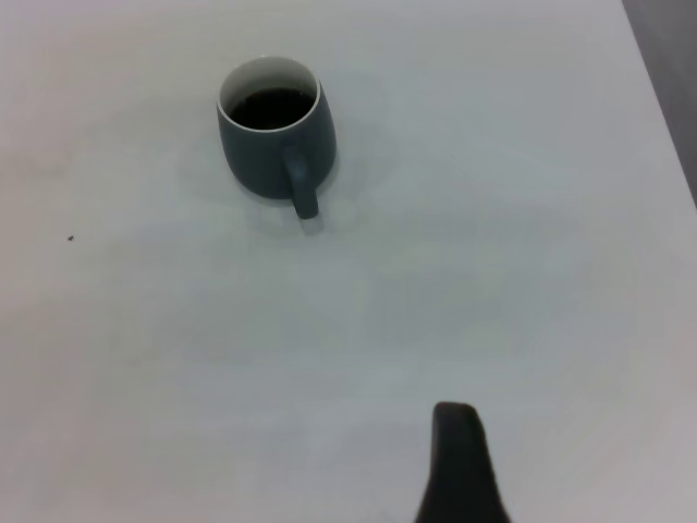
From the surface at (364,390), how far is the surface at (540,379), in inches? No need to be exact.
5 inches
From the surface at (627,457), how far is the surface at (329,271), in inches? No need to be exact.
10 inches
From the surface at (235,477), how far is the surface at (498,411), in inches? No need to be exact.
8 inches
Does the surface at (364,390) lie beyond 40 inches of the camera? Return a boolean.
False
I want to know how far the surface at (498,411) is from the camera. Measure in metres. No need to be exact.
It's 0.49 metres away.
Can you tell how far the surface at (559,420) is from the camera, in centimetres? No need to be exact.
Roughly 48 centimetres from the viewpoint.
